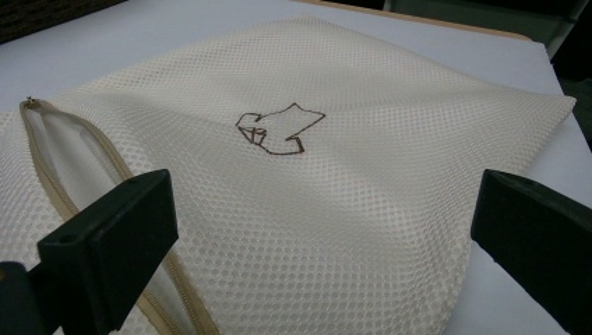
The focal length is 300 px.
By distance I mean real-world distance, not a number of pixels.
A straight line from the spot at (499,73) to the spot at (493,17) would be 136 cm long.
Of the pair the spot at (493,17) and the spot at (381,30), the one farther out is the spot at (493,17).
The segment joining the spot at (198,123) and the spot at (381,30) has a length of 28 cm.
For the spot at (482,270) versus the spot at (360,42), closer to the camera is the spot at (482,270).
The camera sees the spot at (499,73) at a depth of 30 cm.
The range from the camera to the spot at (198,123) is 20 cm.
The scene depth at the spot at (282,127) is 22 cm.
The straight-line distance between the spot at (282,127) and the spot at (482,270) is 15 cm.
